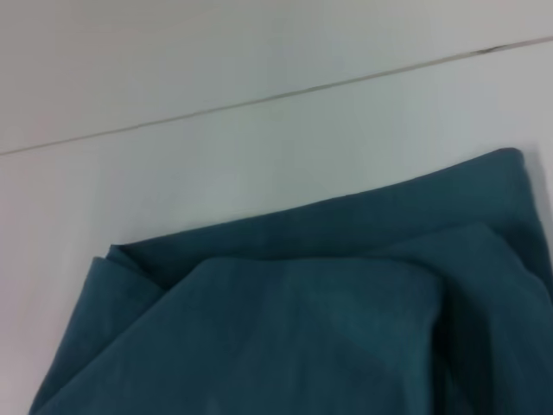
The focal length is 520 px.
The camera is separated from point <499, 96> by 28.9cm.
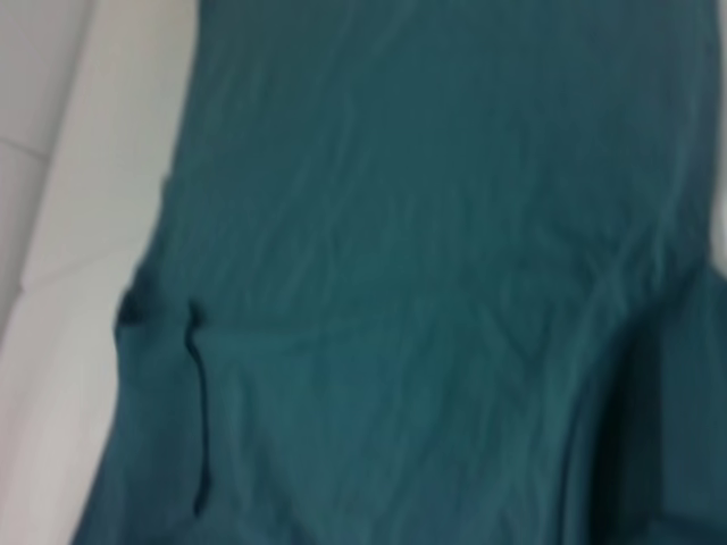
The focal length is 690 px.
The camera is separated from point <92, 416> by 64.8cm.
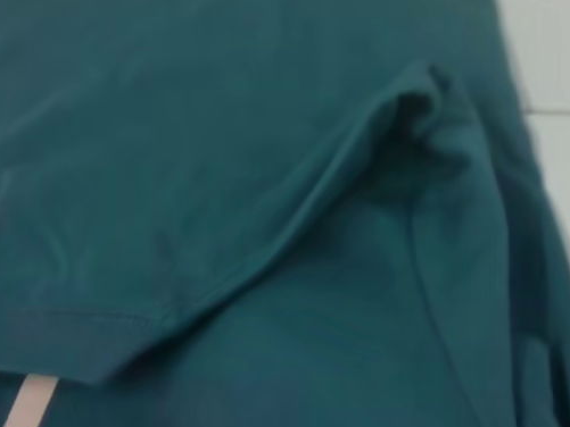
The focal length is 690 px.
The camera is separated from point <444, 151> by 27.1cm.
